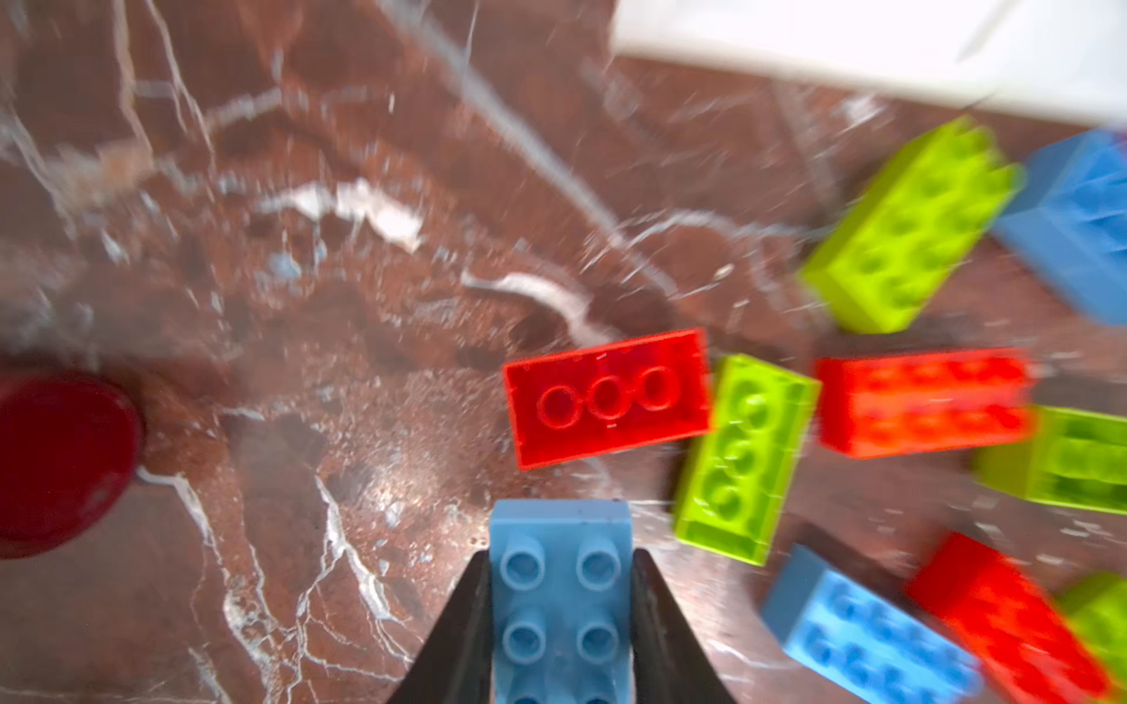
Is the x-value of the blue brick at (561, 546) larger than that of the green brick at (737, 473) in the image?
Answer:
no
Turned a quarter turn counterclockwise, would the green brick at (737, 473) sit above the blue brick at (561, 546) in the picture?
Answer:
yes
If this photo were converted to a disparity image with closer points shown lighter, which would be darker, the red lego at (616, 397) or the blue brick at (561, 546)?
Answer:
the red lego
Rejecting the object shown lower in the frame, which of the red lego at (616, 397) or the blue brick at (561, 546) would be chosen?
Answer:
the red lego
